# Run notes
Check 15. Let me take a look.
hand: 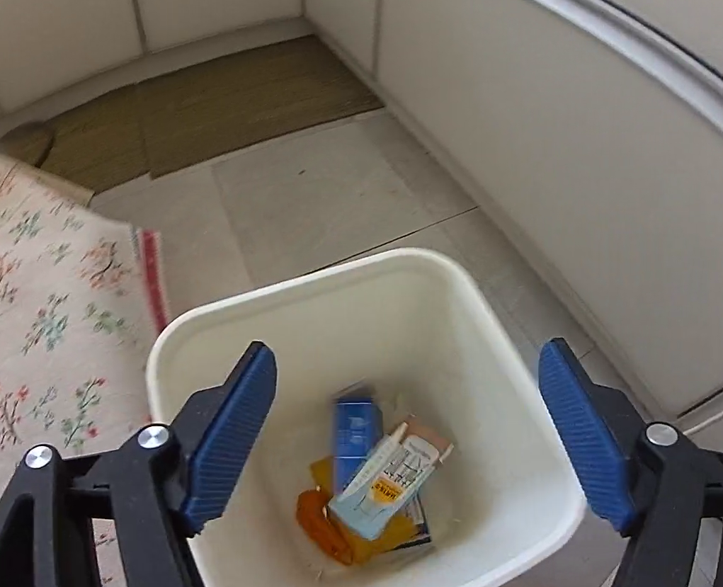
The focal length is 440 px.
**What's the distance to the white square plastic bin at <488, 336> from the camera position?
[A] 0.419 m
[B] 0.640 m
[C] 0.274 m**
C

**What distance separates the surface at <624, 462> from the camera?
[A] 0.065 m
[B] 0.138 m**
A

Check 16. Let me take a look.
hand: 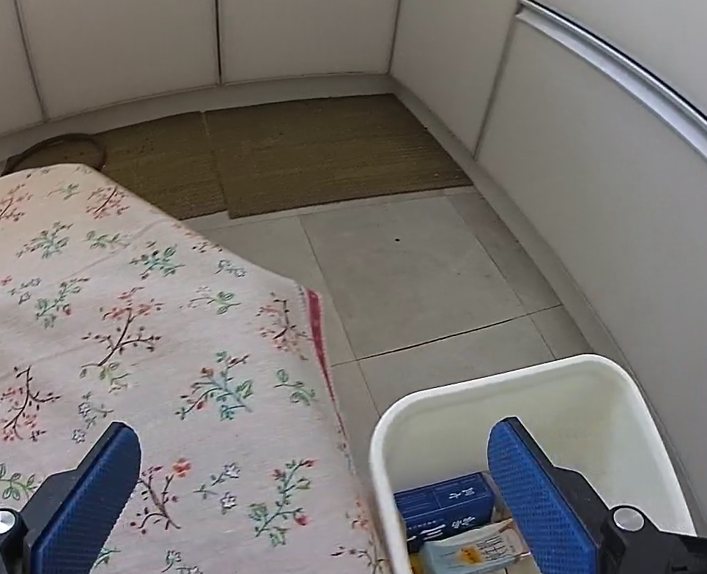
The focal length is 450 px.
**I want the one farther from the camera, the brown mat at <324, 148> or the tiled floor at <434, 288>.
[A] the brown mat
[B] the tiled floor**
A

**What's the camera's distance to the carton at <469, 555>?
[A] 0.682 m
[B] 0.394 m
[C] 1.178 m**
B

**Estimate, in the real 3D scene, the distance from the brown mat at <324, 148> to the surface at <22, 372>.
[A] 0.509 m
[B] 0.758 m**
B

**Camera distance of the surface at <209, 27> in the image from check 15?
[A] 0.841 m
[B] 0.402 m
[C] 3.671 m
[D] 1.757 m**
A

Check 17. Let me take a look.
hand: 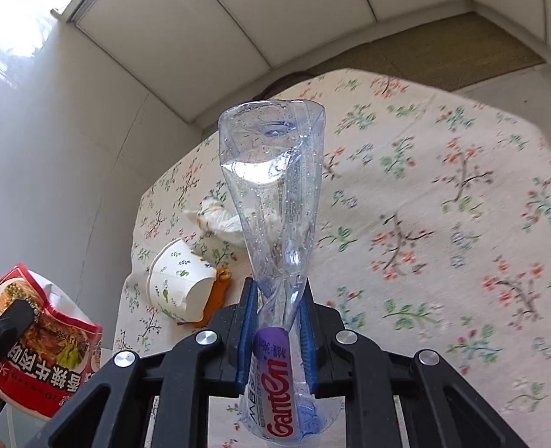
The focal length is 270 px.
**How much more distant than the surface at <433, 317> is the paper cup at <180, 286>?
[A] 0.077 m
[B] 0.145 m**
A

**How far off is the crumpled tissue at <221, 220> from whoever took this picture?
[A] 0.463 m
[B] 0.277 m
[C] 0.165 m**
B

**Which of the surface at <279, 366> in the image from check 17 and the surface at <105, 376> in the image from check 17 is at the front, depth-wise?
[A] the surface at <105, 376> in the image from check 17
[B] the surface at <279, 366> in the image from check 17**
A

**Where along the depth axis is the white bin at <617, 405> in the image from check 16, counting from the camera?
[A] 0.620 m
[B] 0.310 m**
B

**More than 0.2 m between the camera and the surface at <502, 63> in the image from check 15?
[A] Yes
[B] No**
A

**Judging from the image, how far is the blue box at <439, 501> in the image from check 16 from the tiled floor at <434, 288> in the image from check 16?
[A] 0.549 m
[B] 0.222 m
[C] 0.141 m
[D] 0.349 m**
D

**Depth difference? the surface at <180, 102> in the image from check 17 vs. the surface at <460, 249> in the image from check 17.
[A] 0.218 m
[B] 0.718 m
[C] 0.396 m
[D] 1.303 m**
B

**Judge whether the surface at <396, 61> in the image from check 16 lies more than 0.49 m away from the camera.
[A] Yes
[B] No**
A

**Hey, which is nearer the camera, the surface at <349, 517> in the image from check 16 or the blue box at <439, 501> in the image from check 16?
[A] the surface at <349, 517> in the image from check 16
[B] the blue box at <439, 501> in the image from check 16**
A

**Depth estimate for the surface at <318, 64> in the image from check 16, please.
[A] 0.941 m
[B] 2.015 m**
A

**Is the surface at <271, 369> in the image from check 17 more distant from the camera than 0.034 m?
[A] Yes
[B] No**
A

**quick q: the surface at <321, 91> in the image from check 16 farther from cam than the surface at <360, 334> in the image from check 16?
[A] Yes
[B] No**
A

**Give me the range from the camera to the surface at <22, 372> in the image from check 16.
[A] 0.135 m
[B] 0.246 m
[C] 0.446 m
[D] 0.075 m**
B

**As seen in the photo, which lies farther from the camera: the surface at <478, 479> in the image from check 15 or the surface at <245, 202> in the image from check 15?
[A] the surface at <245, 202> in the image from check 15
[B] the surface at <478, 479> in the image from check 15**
A

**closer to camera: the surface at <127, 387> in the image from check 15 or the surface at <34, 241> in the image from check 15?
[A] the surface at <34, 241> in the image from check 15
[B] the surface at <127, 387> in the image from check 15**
B

